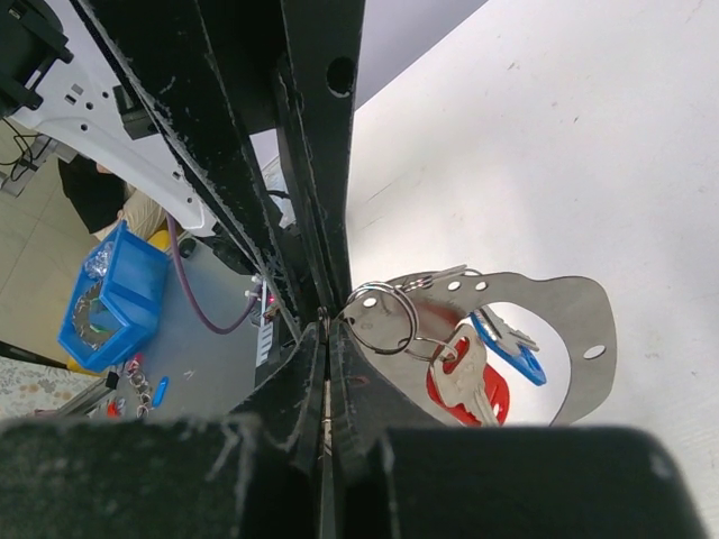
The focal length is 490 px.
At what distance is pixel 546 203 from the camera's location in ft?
1.364

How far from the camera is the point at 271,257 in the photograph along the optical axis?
0.135 meters

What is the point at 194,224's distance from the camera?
45.8cm

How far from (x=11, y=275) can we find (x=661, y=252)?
2.923 metres

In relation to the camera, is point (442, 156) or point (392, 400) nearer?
point (392, 400)

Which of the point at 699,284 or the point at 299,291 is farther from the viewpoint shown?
the point at 699,284

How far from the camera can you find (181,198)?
1.433ft

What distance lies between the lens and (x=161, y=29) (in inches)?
3.80

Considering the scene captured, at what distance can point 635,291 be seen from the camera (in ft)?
1.088

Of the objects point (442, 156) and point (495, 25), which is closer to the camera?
point (442, 156)

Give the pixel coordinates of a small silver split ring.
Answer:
(382, 318)

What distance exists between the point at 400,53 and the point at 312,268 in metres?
0.656

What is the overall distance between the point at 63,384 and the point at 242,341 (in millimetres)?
2154

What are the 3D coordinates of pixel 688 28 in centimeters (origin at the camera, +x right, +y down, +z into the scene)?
(26.7, -19.7, 40.9)

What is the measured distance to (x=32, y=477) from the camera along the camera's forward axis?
3.0cm

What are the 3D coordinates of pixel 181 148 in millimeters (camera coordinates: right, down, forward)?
(-43, -29, 115)

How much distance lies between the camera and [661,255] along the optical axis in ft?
1.091

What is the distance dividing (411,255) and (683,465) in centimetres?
28.4
